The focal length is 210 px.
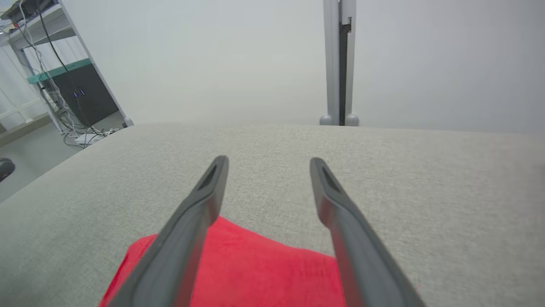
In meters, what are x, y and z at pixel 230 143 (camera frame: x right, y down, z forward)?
(-0.074, -0.015, 0.378)

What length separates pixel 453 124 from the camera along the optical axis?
550 mm

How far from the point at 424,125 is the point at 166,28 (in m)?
0.853

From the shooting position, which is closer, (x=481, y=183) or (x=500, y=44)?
(x=481, y=183)

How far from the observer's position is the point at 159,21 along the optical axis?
26.66 inches

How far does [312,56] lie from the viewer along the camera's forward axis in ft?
1.929

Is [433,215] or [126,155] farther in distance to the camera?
[126,155]

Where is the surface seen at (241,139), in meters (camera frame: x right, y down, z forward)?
(-0.056, -0.022, 0.384)

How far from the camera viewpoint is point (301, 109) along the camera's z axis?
68.3 centimetres

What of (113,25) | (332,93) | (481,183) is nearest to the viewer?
(481,183)

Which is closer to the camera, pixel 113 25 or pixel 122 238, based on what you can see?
pixel 122 238

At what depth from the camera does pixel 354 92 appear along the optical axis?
608 mm

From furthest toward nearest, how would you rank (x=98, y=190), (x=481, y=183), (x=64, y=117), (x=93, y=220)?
1. (x=64, y=117)
2. (x=98, y=190)
3. (x=93, y=220)
4. (x=481, y=183)

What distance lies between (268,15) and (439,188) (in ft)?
1.876

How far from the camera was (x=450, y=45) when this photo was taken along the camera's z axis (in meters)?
0.464

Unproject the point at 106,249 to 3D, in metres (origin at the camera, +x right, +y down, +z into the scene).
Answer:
(-0.179, 0.107, 0.220)

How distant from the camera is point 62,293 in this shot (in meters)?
0.187

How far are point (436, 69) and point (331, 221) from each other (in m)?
0.609

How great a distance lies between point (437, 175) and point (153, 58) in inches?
35.41

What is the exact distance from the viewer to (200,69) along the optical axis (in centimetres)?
72.7

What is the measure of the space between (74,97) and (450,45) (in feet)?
6.423

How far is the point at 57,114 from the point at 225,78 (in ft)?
4.988

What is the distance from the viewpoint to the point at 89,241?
23.3 cm
